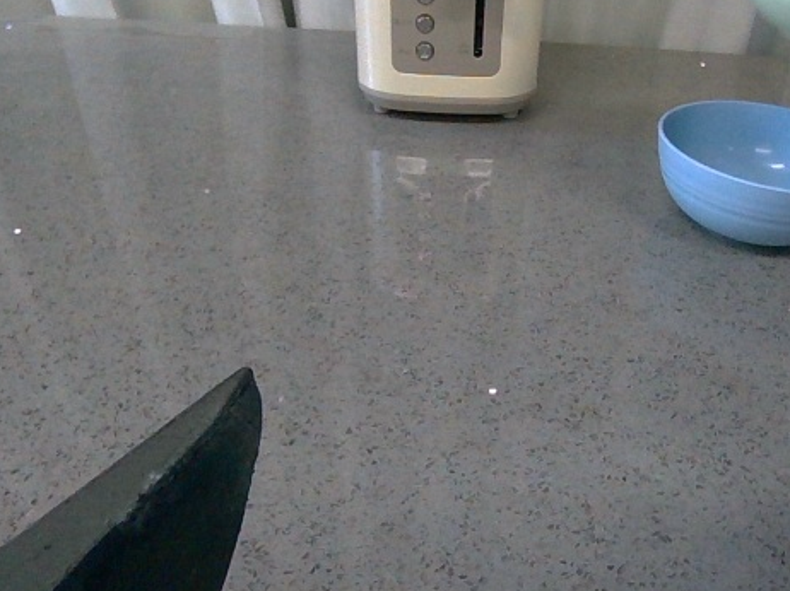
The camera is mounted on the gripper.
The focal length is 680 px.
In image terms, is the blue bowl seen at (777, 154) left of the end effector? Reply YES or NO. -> NO
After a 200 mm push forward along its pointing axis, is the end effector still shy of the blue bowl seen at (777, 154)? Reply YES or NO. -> YES
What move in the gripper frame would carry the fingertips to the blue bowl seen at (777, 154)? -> 199 mm right, 106 mm down and 359 mm forward
